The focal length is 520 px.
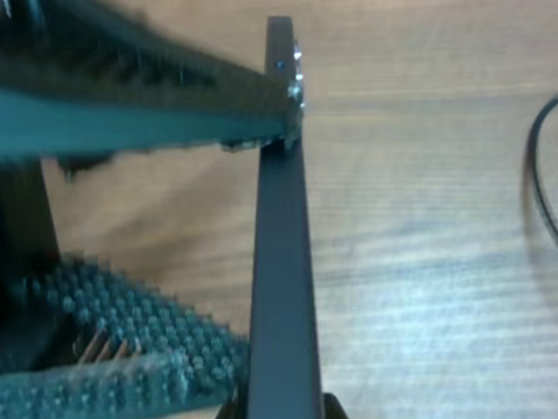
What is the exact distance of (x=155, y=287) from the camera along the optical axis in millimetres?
333

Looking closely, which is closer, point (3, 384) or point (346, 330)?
point (3, 384)

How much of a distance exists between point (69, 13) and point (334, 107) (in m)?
0.271

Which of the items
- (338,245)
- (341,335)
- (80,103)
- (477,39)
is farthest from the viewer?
(477,39)

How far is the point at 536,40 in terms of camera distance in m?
0.362

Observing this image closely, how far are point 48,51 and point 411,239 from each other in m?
0.250

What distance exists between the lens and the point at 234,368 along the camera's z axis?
5.19 inches

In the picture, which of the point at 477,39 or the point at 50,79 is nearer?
the point at 50,79

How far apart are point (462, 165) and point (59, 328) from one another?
0.268m

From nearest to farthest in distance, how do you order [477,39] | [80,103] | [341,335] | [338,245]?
1. [80,103]
2. [341,335]
3. [338,245]
4. [477,39]

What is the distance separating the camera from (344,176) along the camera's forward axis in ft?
1.126

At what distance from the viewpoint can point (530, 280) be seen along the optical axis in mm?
299

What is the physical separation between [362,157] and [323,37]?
4.13 inches

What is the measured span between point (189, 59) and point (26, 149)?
0.038 m

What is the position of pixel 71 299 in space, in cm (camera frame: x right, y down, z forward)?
(-6.2, 2.7, 15.5)

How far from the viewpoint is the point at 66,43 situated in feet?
0.367

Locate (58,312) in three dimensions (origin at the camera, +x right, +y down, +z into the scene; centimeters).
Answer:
(-6.3, 3.0, 15.0)

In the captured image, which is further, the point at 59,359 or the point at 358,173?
the point at 358,173

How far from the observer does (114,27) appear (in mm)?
107

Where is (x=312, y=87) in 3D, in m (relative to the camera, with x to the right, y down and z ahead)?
(0.025, -0.087, 0.375)

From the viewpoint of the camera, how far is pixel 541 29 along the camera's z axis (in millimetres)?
365

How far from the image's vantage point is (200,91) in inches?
3.80

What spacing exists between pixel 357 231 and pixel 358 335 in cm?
6.5
